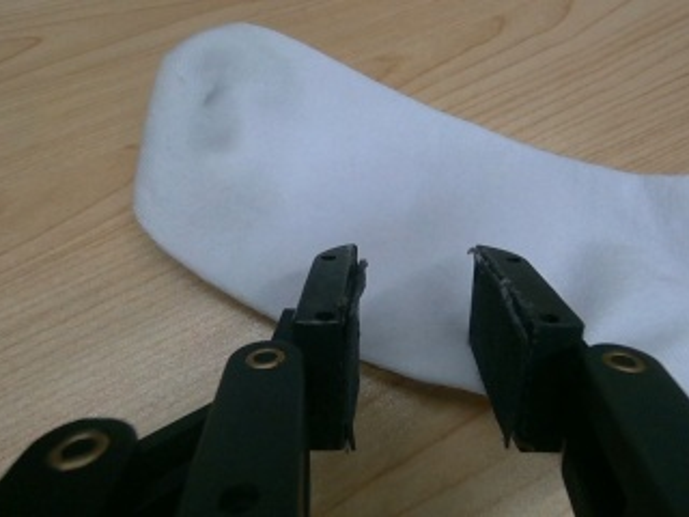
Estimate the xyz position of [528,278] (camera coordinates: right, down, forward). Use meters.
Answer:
(0.033, 0.004, 0.081)

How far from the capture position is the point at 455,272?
0.328 ft

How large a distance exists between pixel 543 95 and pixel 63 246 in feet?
0.501

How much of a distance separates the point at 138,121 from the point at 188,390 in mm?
86

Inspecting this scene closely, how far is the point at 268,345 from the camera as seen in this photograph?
0.237ft

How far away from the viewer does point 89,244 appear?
0.416ft

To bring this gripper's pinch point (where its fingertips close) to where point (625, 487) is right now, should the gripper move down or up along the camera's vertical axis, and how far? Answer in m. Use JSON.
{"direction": "down", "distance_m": 0.019}

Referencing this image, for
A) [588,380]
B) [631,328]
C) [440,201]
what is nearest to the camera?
[588,380]

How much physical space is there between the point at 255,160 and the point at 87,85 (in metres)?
0.078

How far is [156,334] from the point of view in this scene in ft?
0.379

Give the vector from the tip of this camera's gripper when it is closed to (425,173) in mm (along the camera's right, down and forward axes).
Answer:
(5, -29, 6)

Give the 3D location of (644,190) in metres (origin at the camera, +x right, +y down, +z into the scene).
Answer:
(0.075, -0.017, 0.112)

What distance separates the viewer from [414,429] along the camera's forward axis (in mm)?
105

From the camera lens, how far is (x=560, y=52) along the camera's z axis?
0.538 ft

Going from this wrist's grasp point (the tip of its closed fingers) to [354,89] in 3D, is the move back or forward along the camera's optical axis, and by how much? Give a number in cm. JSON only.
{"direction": "forward", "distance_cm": 1.8}

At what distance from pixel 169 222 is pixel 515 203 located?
0.268 feet

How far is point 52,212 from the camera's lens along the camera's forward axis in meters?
0.132

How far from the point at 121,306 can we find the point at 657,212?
13.3 centimetres

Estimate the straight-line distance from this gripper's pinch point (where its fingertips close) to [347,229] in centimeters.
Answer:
2.3

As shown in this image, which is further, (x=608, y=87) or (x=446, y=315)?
(x=608, y=87)

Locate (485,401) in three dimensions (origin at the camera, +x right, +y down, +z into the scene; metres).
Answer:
(0.032, 0.032, 0.103)

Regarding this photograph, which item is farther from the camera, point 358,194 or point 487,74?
point 487,74

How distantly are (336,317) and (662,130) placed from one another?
0.140 metres

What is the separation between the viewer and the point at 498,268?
0.085 meters

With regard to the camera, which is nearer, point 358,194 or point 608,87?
point 358,194

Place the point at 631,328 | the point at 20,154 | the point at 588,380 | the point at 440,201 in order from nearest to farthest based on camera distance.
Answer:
the point at 588,380 < the point at 631,328 < the point at 440,201 < the point at 20,154

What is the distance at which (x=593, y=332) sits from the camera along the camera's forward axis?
93 mm
